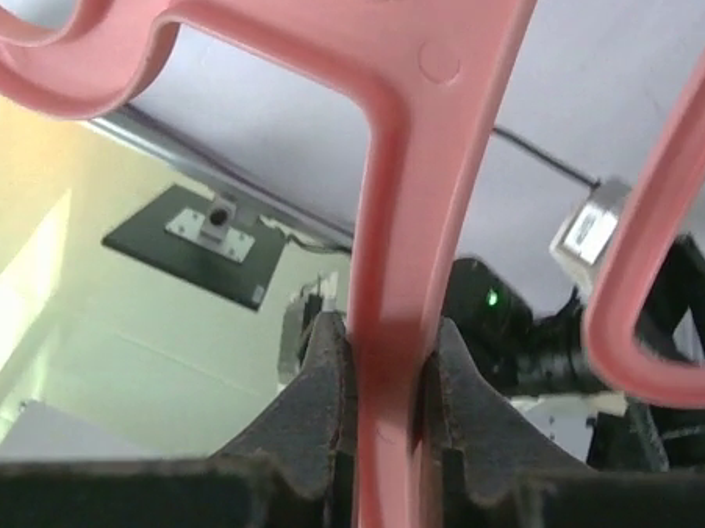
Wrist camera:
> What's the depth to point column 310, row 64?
9.7 centimeters or so.
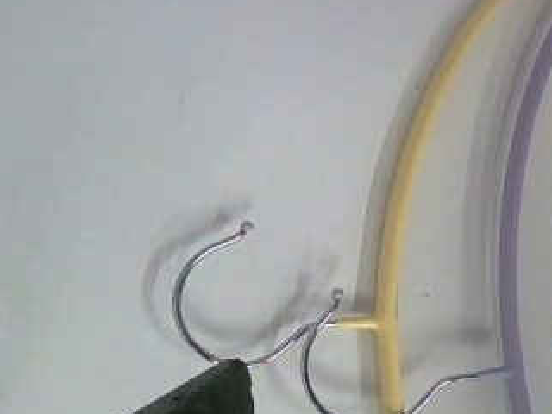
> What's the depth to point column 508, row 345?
30.3 centimeters or so.
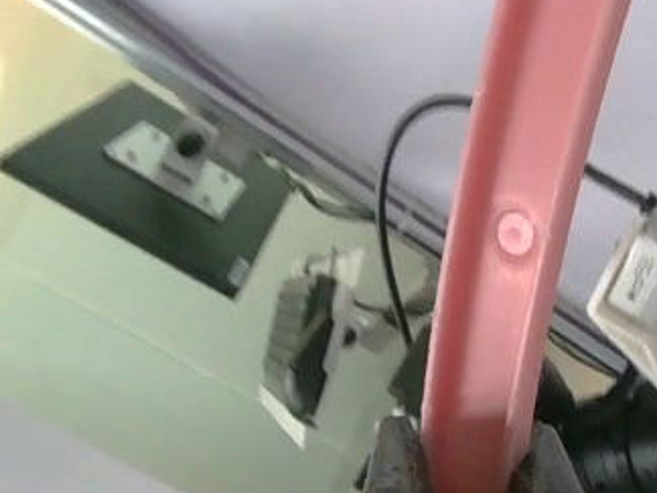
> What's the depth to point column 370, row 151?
82.7 centimeters or so.
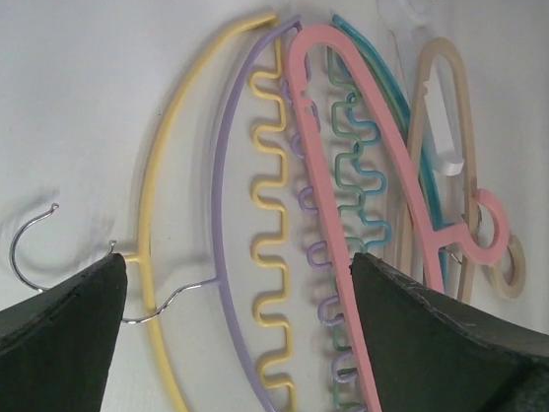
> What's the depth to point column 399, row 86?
45.1 centimeters or so.
